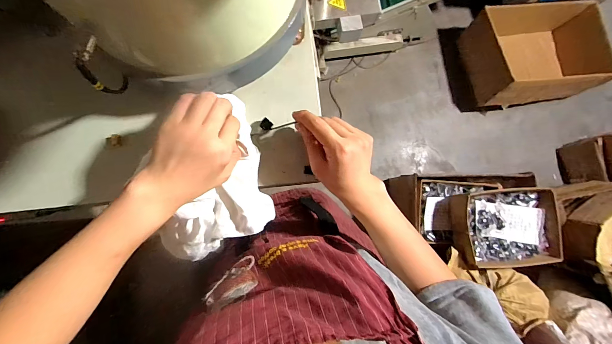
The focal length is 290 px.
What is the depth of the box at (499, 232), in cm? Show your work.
Edges: (451, 227), (561, 227)
Real size ≈ 39.7 cm
Size in pixels = 561 - 451 = 110 px
Depth = focal length · real size / size in pixels = 290 · 39.7 / 110 = 104.7 cm
